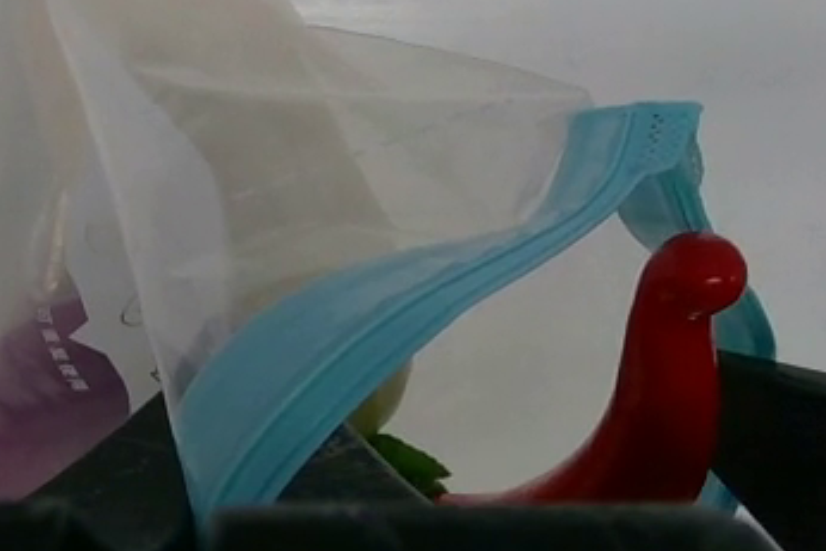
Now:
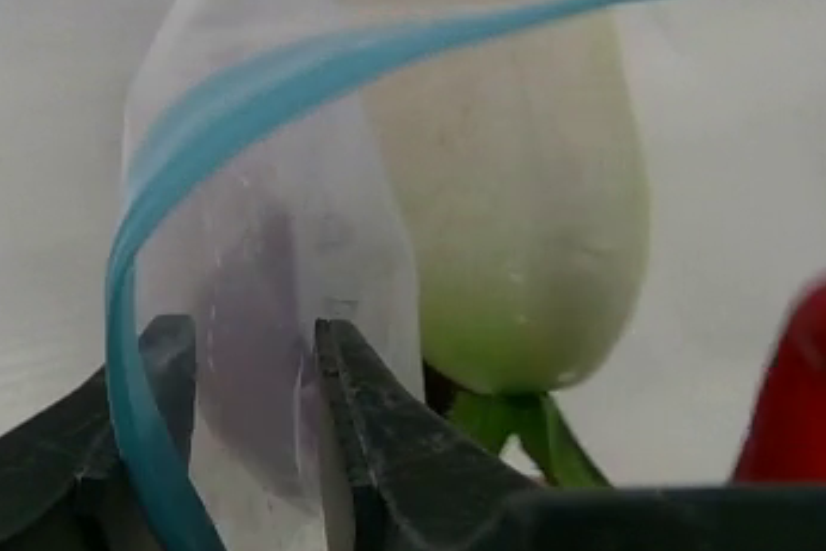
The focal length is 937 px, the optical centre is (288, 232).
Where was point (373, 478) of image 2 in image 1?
on the gripper
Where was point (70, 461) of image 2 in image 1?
on the gripper
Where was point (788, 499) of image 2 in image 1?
on the gripper
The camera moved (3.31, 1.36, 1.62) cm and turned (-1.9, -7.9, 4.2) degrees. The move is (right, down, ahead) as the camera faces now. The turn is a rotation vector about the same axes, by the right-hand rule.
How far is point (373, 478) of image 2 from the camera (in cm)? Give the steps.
Same point in image 1: it moves with the camera, so can't triangulate
Depth ≈ 8.3 cm
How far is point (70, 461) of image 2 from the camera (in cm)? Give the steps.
Same point in image 1: it moves with the camera, so can't triangulate
Depth ≈ 8.8 cm
